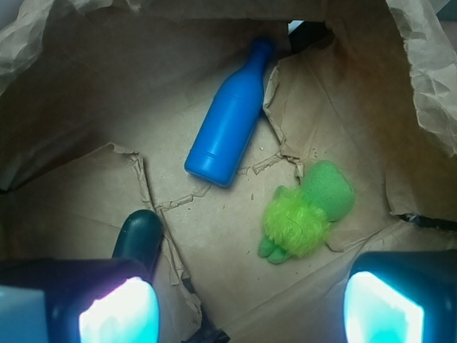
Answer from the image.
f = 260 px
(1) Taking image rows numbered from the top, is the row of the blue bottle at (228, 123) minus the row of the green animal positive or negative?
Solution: Negative
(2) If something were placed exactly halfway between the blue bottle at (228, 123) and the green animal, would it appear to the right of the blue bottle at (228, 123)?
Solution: Yes
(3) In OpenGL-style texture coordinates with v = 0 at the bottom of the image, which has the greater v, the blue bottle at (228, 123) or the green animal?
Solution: The blue bottle
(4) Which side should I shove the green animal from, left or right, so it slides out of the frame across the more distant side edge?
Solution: Right
